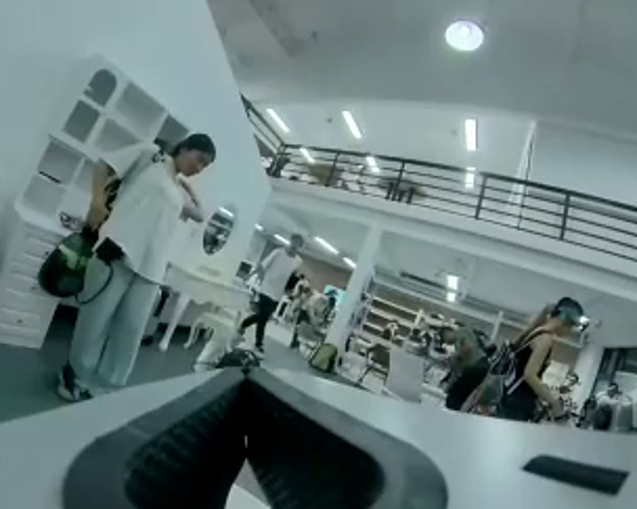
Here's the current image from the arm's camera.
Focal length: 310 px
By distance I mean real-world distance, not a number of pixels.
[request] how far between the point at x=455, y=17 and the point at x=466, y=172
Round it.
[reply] 259 centimetres.
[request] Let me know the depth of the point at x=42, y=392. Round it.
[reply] 113 centimetres.
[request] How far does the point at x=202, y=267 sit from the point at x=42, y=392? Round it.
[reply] 205 centimetres.
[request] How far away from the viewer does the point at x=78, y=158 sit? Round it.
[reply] 159 centimetres.
